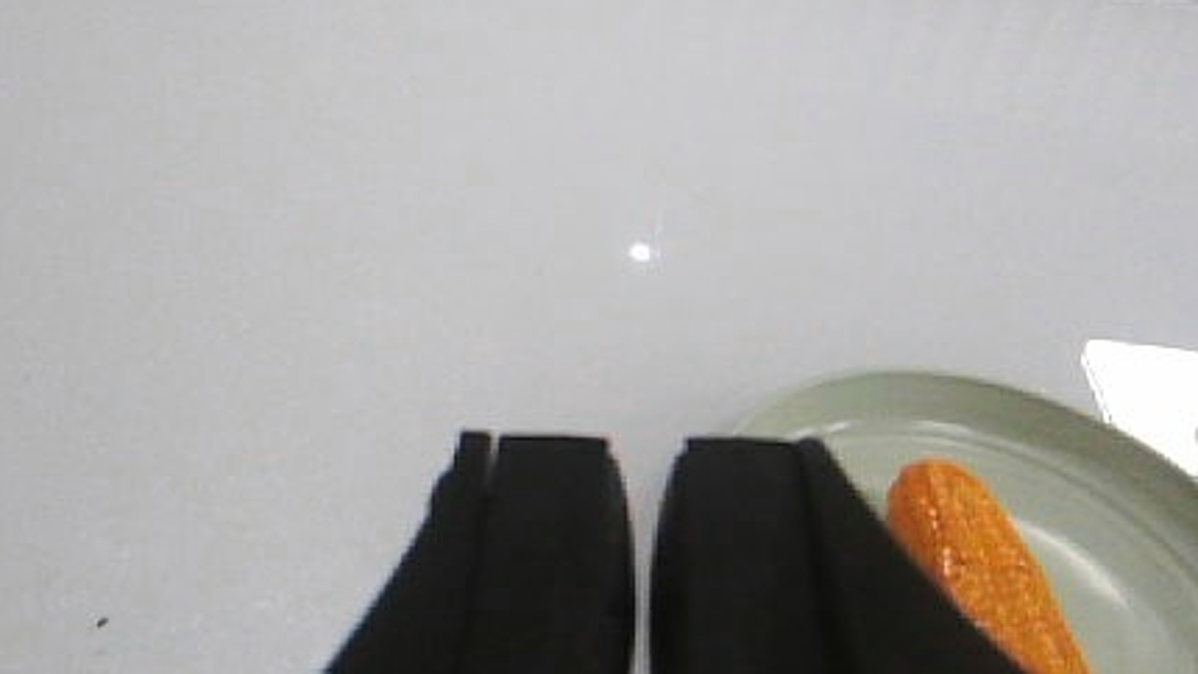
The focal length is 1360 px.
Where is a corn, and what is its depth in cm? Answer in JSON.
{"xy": [951, 524], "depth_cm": 41.0}
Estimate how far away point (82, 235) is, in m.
0.51
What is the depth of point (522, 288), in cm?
53.2
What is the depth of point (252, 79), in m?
0.62
